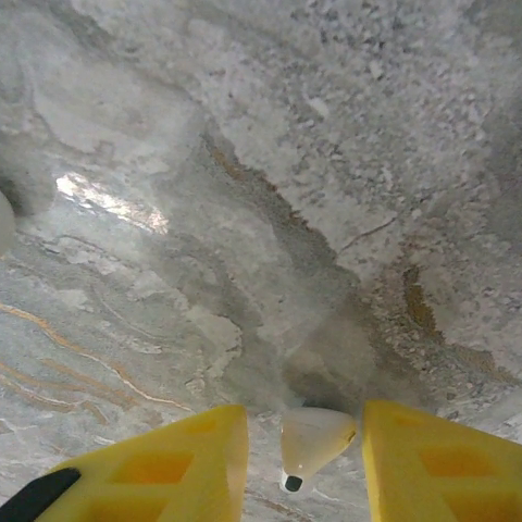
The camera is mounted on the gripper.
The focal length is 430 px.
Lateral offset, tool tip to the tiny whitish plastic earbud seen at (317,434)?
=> 0.2cm right
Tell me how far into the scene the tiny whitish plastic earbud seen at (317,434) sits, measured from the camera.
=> 8.8cm
